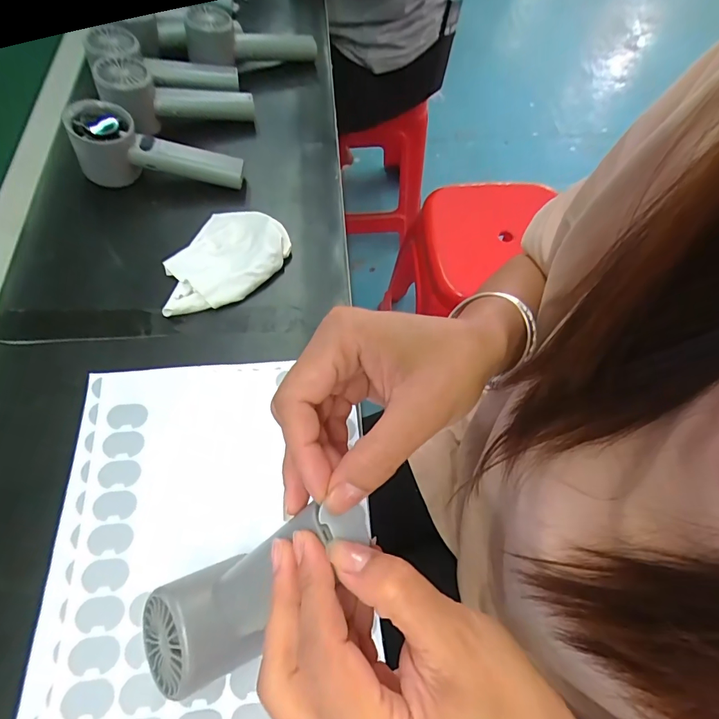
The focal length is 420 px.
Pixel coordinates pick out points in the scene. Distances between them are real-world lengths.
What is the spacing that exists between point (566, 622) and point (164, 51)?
2.454 feet

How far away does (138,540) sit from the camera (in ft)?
0.95

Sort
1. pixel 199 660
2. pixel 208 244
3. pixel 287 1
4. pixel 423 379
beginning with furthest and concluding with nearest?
pixel 287 1 > pixel 208 244 > pixel 199 660 > pixel 423 379

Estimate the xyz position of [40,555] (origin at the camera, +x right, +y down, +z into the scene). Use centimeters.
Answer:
(-21.8, 13.4, 28.8)

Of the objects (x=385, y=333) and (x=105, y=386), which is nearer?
(x=385, y=333)

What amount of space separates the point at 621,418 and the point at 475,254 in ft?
3.08

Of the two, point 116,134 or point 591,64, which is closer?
point 116,134

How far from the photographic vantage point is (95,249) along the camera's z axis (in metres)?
0.40

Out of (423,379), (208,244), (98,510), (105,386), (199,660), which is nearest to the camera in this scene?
(423,379)

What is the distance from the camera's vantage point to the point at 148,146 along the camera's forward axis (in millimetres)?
445

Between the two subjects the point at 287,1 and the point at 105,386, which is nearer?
the point at 105,386

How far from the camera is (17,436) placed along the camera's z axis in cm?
32.1

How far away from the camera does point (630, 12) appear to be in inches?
65.09

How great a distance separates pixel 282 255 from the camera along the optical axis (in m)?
0.41

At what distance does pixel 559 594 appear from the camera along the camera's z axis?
8.86 inches

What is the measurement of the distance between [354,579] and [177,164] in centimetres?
44.1

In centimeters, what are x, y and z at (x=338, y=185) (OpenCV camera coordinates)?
(-2.4, -20.0, 48.4)

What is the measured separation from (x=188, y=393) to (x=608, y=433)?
295mm

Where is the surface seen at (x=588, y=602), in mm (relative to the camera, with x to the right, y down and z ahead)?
(115, 122, 211)

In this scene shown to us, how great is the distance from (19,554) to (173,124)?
472 millimetres

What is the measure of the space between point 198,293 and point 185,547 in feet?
0.69

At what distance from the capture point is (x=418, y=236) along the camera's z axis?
38.68 inches

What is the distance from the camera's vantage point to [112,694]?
252 millimetres
